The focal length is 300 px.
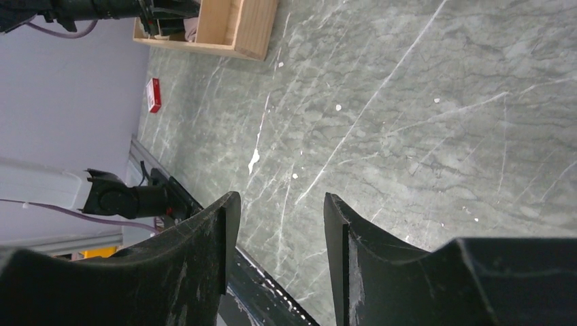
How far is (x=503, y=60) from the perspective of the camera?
0.20m

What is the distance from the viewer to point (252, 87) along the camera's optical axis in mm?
411

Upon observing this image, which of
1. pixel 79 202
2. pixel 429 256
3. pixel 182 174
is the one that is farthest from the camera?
pixel 182 174

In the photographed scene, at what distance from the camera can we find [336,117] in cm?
30.6

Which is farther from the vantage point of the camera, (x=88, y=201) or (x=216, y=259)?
(x=88, y=201)

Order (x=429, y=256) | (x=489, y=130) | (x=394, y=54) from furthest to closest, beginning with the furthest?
(x=394, y=54), (x=489, y=130), (x=429, y=256)

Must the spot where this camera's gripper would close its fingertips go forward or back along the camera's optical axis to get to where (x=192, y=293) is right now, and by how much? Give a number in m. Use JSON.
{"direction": "back", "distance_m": 0.069}

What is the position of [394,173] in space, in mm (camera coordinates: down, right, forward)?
(10, 88, 259)

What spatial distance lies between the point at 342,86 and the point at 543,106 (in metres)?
0.16

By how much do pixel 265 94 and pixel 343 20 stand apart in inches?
5.37

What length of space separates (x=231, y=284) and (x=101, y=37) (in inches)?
24.61

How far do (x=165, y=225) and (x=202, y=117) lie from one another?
0.806 feet

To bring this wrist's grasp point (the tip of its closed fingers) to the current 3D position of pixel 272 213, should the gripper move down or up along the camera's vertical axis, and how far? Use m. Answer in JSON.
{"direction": "down", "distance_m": 0.047}

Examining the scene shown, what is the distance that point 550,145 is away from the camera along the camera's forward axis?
0.605ft

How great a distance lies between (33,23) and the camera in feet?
1.93

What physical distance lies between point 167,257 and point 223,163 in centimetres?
40.0

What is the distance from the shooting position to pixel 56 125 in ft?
2.20

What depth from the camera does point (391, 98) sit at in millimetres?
262

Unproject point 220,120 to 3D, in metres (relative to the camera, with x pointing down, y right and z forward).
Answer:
(-0.066, -0.118, 0.472)

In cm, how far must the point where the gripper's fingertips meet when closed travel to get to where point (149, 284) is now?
9.6

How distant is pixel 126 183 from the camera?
2.684 ft

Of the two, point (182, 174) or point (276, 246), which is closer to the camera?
point (276, 246)

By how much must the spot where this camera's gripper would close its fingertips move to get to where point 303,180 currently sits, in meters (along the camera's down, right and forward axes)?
(0.003, 0.017, 0.187)

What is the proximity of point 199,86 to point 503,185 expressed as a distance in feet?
1.57

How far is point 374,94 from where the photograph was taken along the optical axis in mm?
275

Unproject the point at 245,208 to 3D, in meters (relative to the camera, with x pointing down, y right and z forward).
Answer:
(0.065, -0.067, 0.416)
